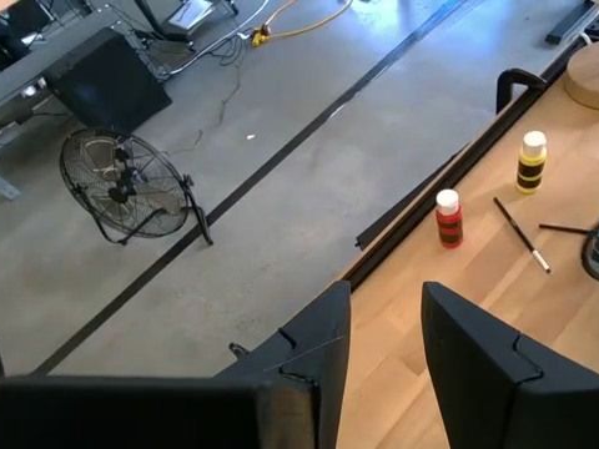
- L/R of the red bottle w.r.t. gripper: right
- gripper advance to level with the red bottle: 40 cm
